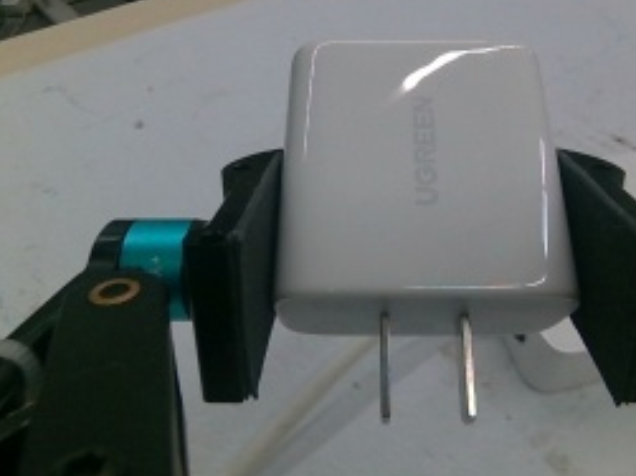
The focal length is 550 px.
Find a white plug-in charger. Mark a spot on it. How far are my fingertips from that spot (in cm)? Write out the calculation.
Where the fingertips would meet: pixel (414, 223), depth: about 11.4 cm
White plug-in charger: pixel (424, 251), depth: about 8.9 cm
Ahead = object depth - fingertip depth = 8.9 - 11.4 = -2.5 cm
Right of the fingertips: about 0.0 cm
Down from the fingertips: about 0.3 cm
Total distance = sqrt(ahead^2 + right^2 + down^2) = sqrt((-2.5)^2 + 0.0^2 + 0.3^2) = 2.5 cm
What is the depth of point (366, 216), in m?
0.09
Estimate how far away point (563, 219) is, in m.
0.09
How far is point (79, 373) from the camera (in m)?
0.06
